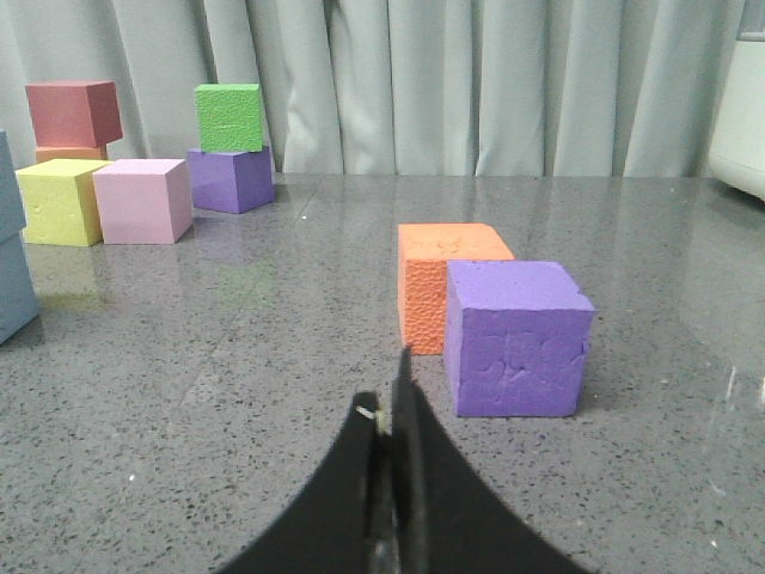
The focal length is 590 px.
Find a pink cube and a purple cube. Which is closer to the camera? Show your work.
Pink cube: pixel (144, 200), depth ≈ 49.8 cm
Purple cube: pixel (518, 340), depth ≈ 26.8 cm
Depths: 26.8 < 49.8
Closer: purple cube
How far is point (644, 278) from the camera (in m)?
0.446
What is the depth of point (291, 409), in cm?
29.0
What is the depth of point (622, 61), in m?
0.719
